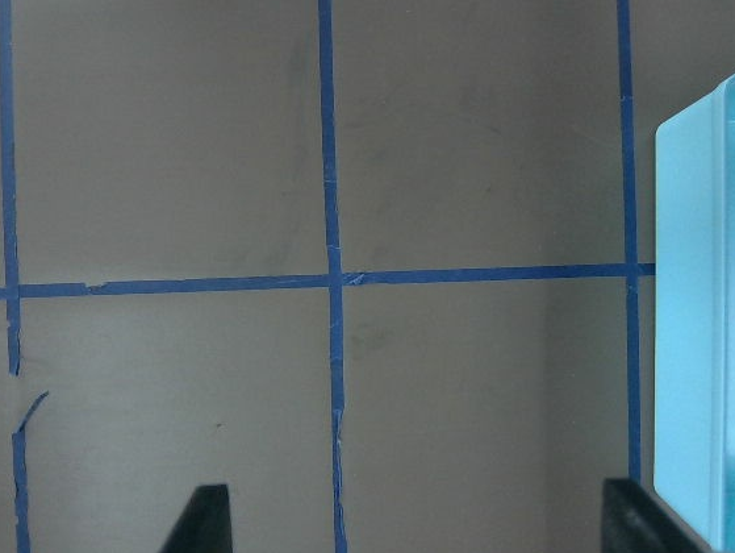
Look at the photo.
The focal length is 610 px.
**Estimate depth: pixel (3,121). [millimetres]**
462

**Judging from the image, how far is pixel (637,8) from pixel (3,121)? [millimetres]**
503

**How far off is pixel (451,415) from whoever took this picture? [millimetres]**
486

**Work out how far pixel (637,8) is from the camera's viewpoint. [millimetres]**
482

**So how far away from us is pixel (155,88) in this picture? [millimetres]**
467

